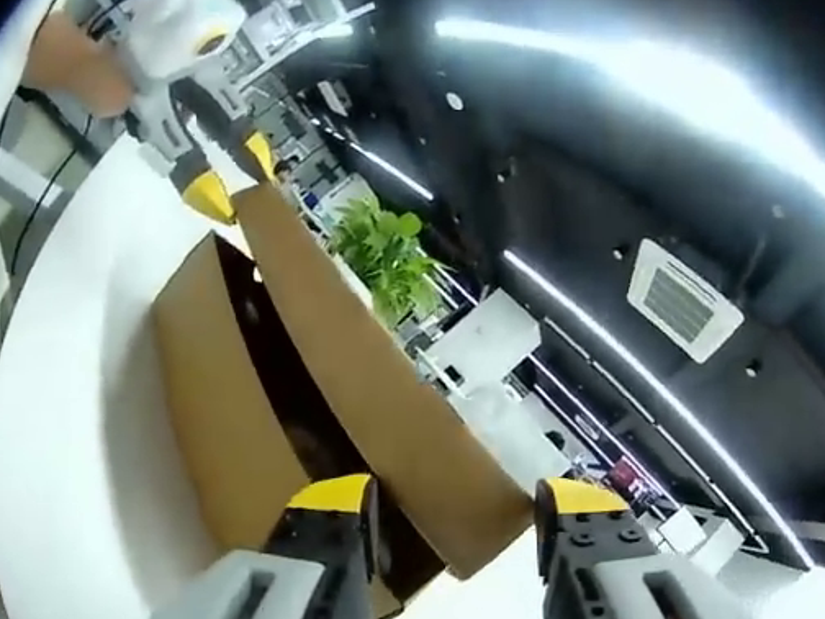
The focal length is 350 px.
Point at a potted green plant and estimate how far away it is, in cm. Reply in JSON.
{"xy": [374, 238], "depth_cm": 77.1}
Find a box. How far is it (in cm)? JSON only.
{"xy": [267, 426], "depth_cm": 14.7}
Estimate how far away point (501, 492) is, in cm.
10.8
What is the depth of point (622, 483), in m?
2.829
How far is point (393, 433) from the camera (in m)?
0.123
